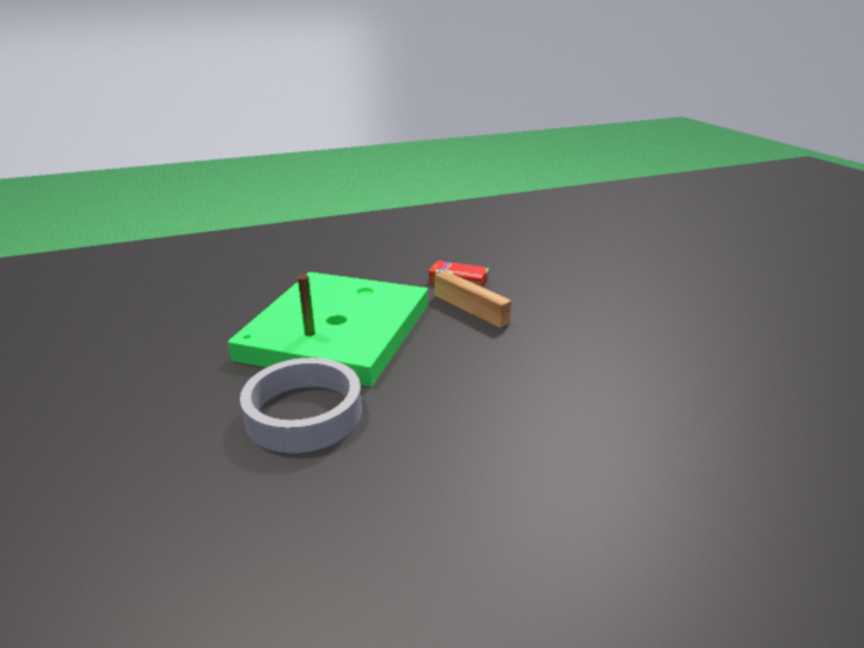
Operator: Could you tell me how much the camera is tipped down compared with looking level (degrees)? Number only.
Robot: 29
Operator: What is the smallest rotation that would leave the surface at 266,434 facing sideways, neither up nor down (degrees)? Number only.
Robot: 0
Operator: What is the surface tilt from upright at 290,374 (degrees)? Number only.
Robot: 0
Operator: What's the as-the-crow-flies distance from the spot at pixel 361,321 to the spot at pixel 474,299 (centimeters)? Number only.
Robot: 12
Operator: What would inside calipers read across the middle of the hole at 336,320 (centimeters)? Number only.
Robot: 2
